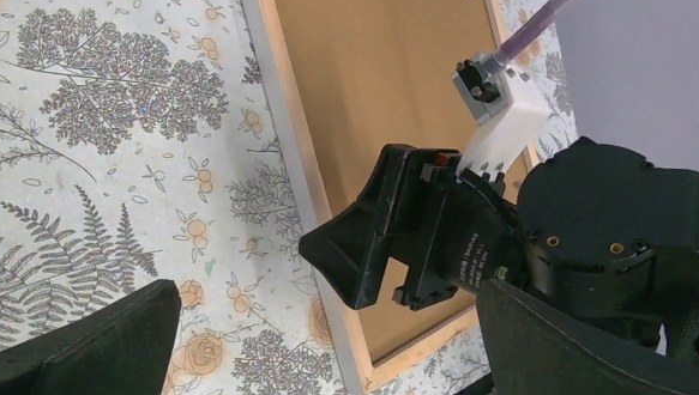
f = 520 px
more remote of the spot at 158,201 and the spot at 318,140 = spot at 318,140
distance the spot at 26,60 to the spot at 318,140 (centimeters) = 20
distance between the spot at 145,85 and the spot at 329,159 (centimeters) = 15
camera proximity the spot at 145,85 vs the spot at 329,159 = spot at 145,85
